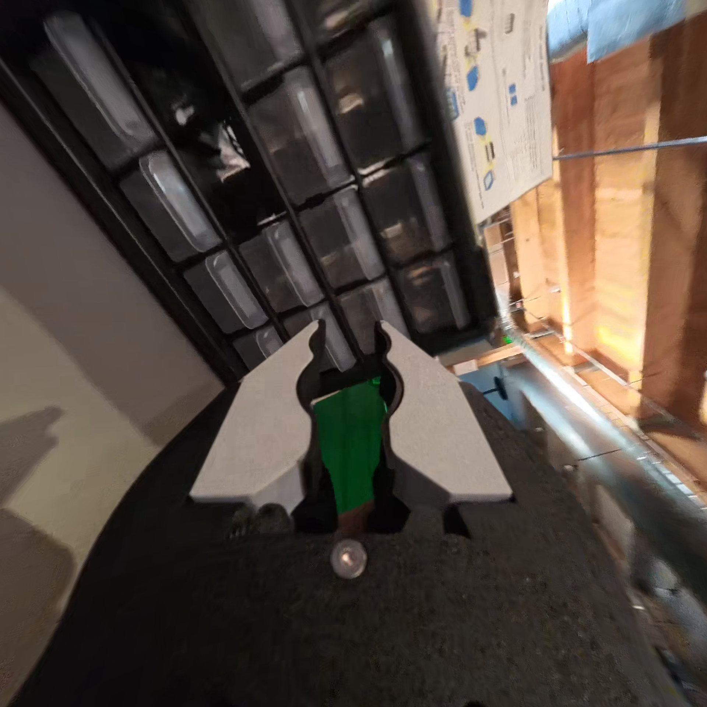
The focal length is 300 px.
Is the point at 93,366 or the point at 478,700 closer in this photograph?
the point at 478,700

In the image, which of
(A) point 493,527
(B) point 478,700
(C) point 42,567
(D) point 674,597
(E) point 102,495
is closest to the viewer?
(B) point 478,700

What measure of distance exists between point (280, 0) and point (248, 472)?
0.685 feet

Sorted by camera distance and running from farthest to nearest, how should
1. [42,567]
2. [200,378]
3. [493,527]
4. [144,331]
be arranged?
1. [200,378]
2. [144,331]
3. [42,567]
4. [493,527]

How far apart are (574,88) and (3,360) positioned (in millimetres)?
4785

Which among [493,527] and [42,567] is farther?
[42,567]

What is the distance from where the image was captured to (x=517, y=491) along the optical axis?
0.064 metres

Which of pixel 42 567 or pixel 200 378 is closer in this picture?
pixel 42 567

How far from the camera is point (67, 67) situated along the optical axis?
0.497 feet

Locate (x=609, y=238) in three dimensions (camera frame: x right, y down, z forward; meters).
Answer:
(3.144, -1.408, 3.641)

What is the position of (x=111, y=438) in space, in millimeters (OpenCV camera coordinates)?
(-119, 42, 146)

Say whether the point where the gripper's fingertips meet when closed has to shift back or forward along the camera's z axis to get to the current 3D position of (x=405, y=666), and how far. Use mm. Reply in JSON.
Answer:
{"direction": "back", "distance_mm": 113}

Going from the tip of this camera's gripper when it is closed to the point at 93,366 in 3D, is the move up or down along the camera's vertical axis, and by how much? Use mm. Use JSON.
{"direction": "down", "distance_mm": 22}

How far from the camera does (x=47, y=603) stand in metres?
0.105

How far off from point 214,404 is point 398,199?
0.528 feet

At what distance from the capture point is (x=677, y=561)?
291.8cm

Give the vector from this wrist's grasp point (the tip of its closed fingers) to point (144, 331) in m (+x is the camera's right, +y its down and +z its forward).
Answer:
(-0.131, 0.001, 0.035)

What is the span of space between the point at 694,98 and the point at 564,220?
164.3cm

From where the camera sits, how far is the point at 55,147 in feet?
0.520

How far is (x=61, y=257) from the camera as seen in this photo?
0.154m

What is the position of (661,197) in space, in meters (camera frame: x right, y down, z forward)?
(2.597, -1.310, 2.498)

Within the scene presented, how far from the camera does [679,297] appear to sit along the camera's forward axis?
2.937m

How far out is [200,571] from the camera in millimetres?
48

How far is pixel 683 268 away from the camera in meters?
2.797

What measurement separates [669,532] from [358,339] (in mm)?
4764

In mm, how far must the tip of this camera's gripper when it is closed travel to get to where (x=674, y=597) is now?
6878

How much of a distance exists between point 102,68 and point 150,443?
0.194 meters
